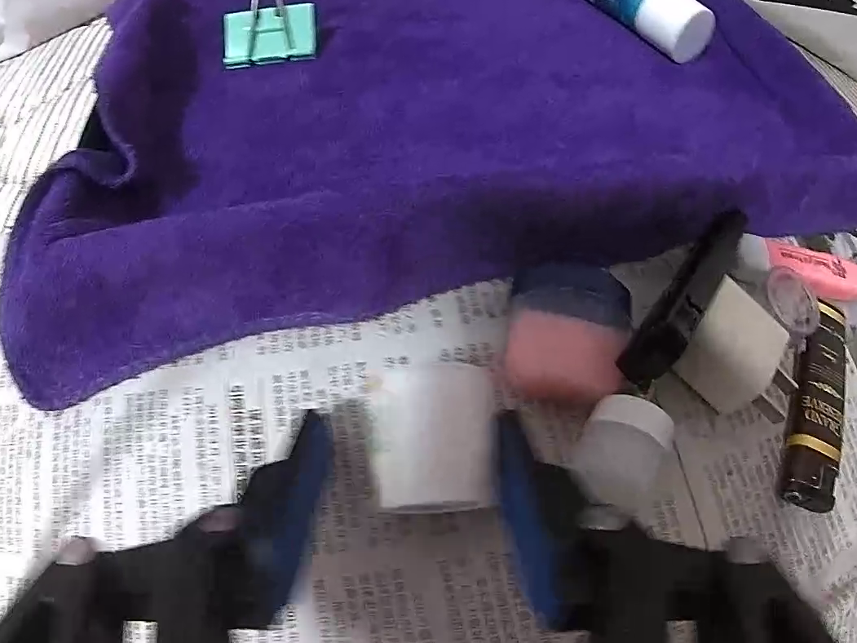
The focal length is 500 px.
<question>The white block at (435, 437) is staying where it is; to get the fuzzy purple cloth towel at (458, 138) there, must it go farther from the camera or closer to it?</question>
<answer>Closer</answer>
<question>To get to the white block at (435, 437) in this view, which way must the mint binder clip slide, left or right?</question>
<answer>Right</answer>
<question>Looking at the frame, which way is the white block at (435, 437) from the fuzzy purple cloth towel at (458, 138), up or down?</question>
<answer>Down</answer>
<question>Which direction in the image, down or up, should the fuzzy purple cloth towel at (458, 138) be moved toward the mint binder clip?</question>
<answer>Up</answer>
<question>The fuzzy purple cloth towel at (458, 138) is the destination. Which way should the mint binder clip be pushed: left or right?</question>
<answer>Right</answer>
